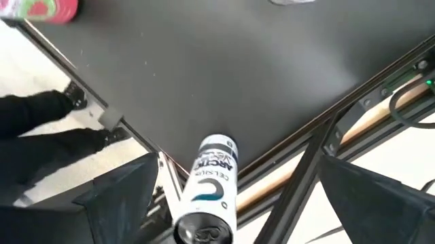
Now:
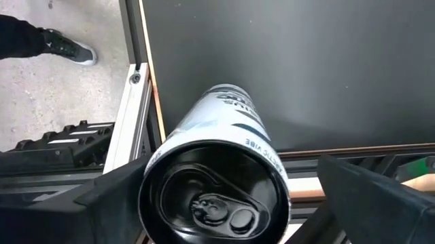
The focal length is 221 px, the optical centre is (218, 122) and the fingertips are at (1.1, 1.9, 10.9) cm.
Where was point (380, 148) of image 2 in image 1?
[333, 107]
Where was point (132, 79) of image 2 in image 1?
[160, 165]
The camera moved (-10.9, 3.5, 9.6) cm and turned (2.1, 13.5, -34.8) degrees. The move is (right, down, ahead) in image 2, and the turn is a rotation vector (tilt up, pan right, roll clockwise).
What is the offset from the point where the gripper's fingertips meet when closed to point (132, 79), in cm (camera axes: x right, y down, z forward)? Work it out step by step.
Match in image 1: (160, 165)
Lens distortion: small
With the camera's turn undone = (160, 165) rotated by (-2.1, -13.5, 34.8) degrees = (83, 116)
Shift in x = 83 - 132 = -49 px
Pixels from centre = 83 - 218 = -135 px
Depth = (focal length * move right - pixels from centre * move ahead) / shift = (221 * (-10.9) - (-135) * 9.6) / (-49) = (-2408.9 - (-1296)) / (-49) = -1112.9 / (-49) = 22.7 cm
Right of the camera = (x - centre x) * depth / focal length = (132 - 218) * 22.7 / 221 = -8.8 cm
Down from the camera = (y - centre y) * depth / focal length = (79 - 122) * 22.7 / 221 = -4.4 cm
From the fingertips = (right, down, depth) - fingertips = (-8.8, -4.4, 22.7) - (1.1, 1.9, 10.9) = (-9.9, -6.3, 11.8) cm
Would closing now pinch that exact spot? no
